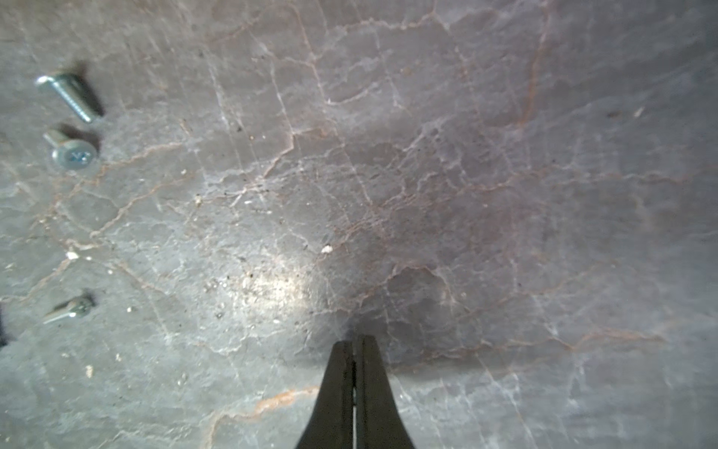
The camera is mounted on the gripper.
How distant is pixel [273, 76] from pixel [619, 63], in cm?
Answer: That's roughly 10.9 cm.
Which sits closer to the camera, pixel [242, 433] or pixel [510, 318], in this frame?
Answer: The nearer one is pixel [510, 318].
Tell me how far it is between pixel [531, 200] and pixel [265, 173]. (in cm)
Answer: Approximately 9.5 cm.
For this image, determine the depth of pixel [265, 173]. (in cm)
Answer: Roughly 9.3 cm.
